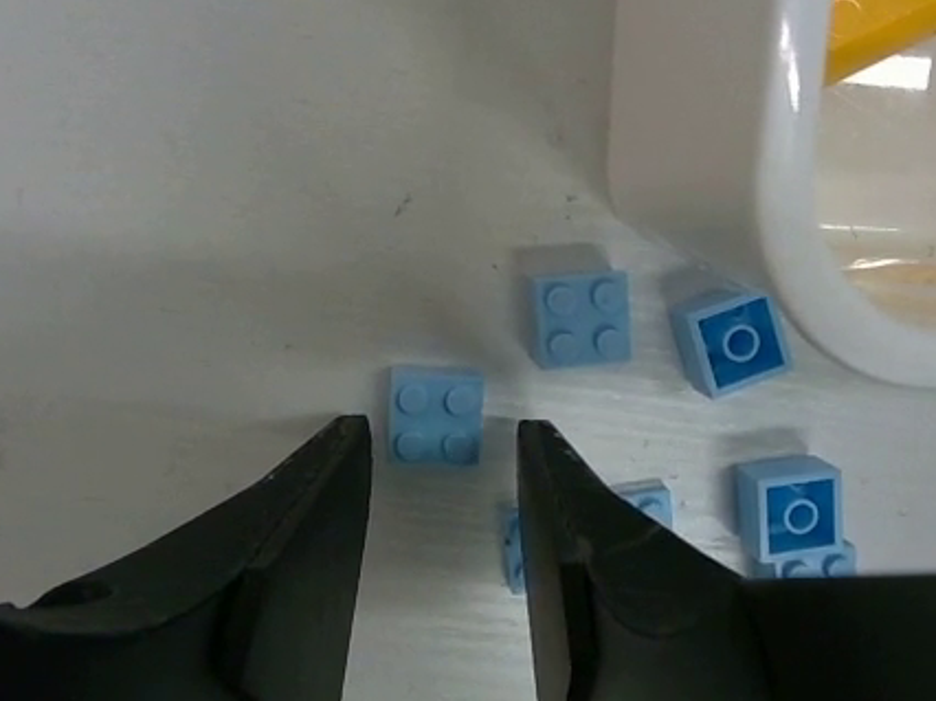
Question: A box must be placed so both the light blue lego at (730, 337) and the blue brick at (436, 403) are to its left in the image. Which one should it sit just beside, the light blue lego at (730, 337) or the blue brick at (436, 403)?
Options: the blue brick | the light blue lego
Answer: the light blue lego

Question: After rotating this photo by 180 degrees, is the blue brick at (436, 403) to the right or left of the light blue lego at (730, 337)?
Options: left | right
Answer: right

